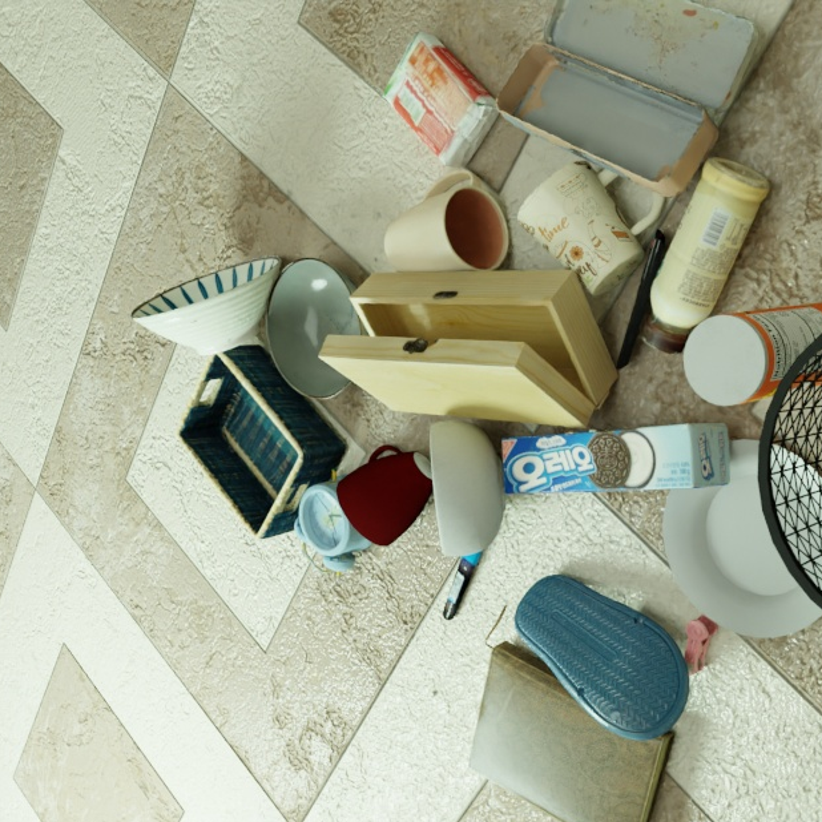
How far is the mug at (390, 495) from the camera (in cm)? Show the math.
Opposite edges: (350, 524), (427, 458)
True span parallel to the image plane ≈ 10.8 cm
Span in pixels = √((427 - 350)² + (524 - 458)²) = 101 px
Focal length ≈ 1220 px
Distance from the camera = focal length · true span / span in pixels = 1220 · 10.8 / 101 = 130.5 cm
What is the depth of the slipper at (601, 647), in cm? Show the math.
Opposite edges: (536, 582), (676, 722)
True span parallel to the image plane ≈ 18.6 cm
Span in pixels = √((676 - 536)² + (722 - 582)²) = 198 px
Distance from the camera = focal length · true span / span in pixels = 1220 · 18.6 / 198 = 114.6 cm
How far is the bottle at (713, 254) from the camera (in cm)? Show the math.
Opposite edges: (742, 164), (661, 351)
True span parallel to the image plane ≈ 17.1 cm
Span in pixels = √((742 - 661)² + (351 - 164)²) = 204 px
Distance from the camera = focal length · true span / span in pixels = 1220 · 17.1 / 204 = 102.3 cm
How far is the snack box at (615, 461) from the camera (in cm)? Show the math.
Opposite edges: (502, 468), (730, 453)
True span parallel to the image plane ≈ 20.5 cm
Span in pixels = √((730 - 502)² + (468 - 453)²) = 228 px
Distance from the camera = focal length · true span / span in pixels = 1220 · 20.5 / 228 = 109.7 cm
